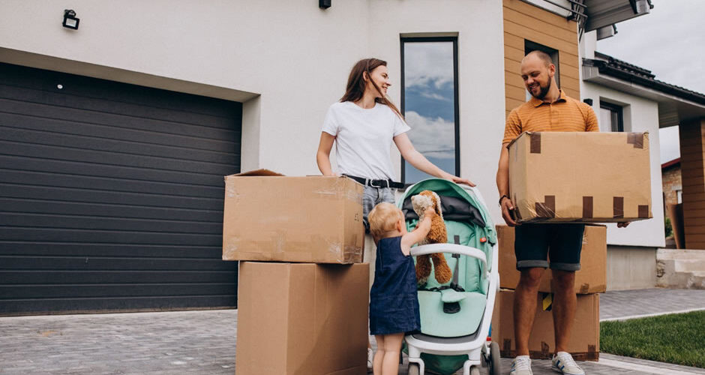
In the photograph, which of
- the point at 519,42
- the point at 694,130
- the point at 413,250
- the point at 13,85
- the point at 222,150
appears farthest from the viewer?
the point at 694,130

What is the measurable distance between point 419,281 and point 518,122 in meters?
1.29

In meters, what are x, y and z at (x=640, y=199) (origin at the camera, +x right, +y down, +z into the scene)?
(1.62, 0.07, 3.29)

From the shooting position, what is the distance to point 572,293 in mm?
3859

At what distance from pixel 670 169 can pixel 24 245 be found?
22.2 meters

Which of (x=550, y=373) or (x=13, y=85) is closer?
(x=550, y=373)

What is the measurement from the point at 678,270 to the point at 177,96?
31.7ft

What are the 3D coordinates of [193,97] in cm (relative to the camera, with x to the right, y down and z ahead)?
(-195, -110, 717)

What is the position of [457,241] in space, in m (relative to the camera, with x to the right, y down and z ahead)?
(0.67, 0.35, 3.73)

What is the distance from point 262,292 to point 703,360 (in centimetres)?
322

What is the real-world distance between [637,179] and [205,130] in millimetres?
5253

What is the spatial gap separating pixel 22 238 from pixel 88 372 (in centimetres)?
311

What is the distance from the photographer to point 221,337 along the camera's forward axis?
507 cm

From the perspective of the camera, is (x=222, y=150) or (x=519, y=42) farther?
(x=519, y=42)

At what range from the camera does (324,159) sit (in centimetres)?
378

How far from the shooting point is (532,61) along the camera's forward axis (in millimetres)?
3662

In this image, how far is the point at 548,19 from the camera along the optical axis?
934 centimetres

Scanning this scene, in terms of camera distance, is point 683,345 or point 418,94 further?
point 418,94

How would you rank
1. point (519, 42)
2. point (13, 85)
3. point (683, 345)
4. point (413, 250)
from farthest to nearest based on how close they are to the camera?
1. point (519, 42)
2. point (13, 85)
3. point (683, 345)
4. point (413, 250)

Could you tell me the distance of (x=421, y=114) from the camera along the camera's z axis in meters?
8.38

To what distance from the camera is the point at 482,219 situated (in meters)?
3.71

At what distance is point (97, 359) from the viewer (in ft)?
13.0

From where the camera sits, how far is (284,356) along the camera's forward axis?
3086 millimetres
